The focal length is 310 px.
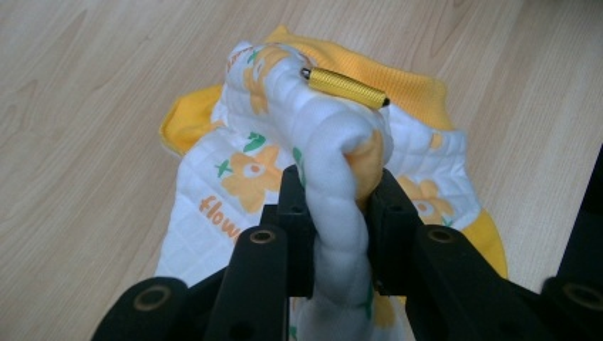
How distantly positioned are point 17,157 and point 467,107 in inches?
13.43

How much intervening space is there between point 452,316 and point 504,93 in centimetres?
22.8

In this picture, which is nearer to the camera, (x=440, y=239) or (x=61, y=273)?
(x=440, y=239)

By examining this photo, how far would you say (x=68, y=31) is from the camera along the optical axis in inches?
10.01

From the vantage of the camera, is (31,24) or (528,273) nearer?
(528,273)

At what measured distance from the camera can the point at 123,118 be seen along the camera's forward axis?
23.7cm

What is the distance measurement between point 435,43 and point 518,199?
13.0 centimetres

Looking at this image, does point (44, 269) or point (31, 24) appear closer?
point (44, 269)

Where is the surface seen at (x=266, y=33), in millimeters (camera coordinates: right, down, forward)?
(-28, -110, 246)

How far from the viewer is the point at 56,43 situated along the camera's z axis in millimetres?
253

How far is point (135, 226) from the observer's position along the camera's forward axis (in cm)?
22.0

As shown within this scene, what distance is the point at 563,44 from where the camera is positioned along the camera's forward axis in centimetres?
23.2

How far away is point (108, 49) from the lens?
24.9 centimetres

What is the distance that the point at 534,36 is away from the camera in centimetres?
23.5

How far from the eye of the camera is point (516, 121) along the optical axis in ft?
0.729

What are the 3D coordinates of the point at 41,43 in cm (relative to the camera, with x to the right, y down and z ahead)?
(-21.5, -10.5, 25.3)

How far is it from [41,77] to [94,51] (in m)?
0.046
